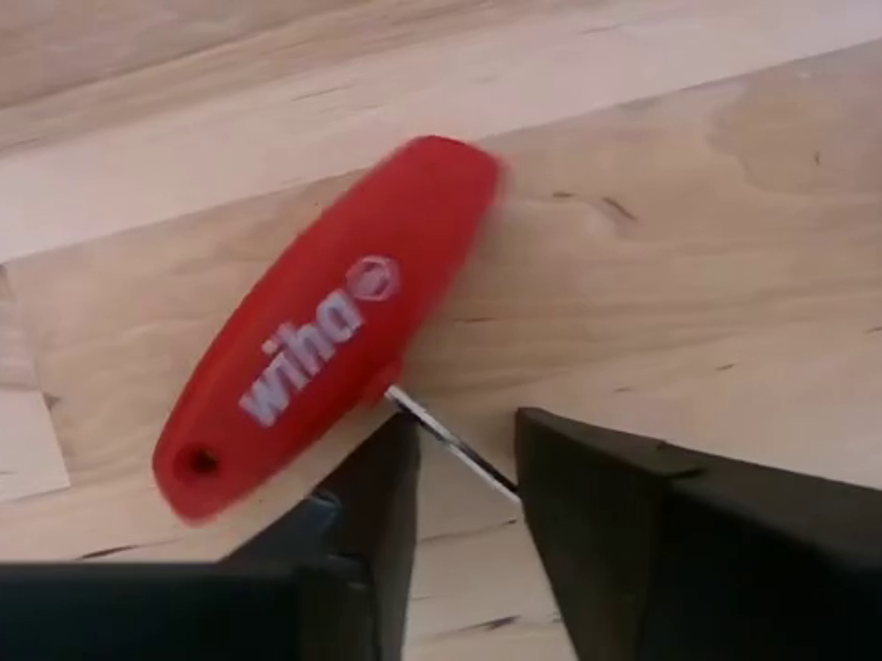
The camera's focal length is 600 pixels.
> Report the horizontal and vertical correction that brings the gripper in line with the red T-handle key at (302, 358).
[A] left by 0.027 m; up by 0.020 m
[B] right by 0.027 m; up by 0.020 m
A
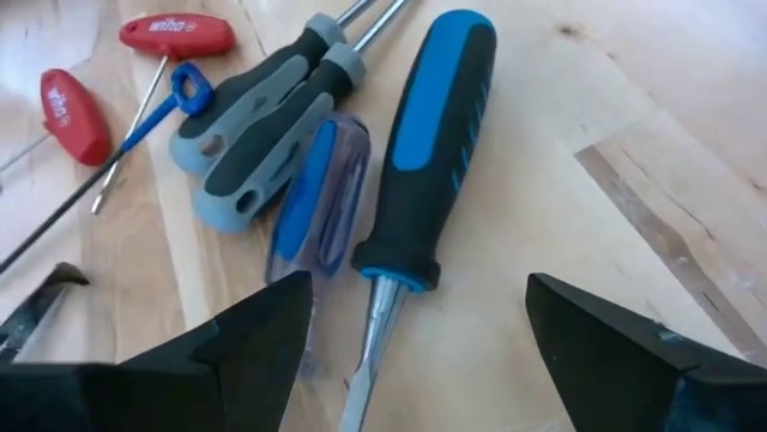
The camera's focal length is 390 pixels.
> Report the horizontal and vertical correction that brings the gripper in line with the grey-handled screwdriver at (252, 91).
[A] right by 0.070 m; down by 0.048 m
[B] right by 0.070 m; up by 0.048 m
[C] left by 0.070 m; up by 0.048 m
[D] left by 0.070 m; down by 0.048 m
C
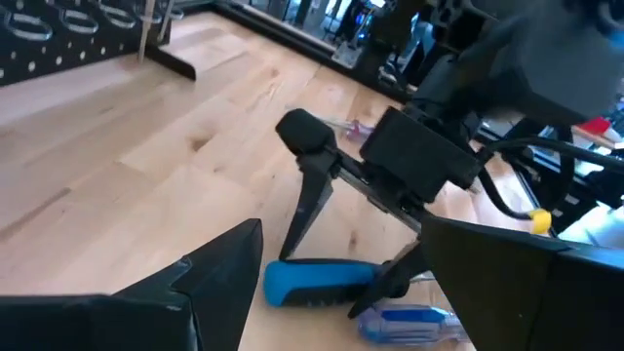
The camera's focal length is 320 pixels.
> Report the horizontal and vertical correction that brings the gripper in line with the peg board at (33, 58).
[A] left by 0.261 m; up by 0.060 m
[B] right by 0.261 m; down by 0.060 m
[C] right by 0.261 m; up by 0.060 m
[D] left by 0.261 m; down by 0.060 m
A
